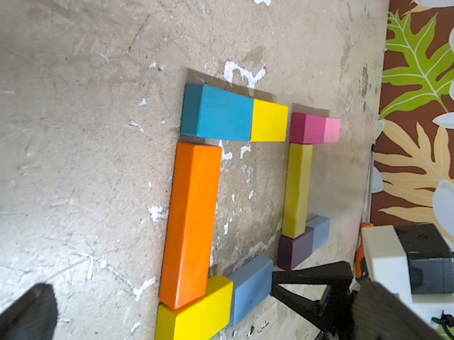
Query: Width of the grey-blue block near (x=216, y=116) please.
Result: Something like 2.9 centimetres.
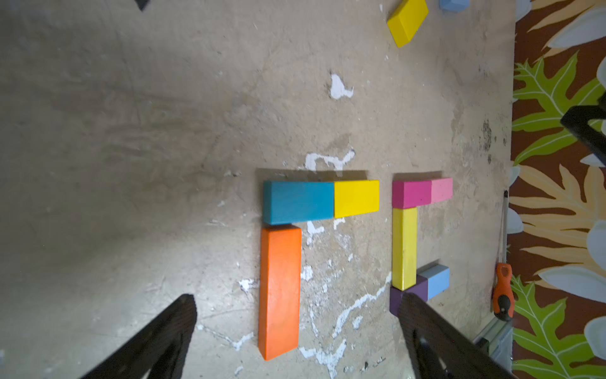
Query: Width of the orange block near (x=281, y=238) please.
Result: Something like 3.1 centimetres.
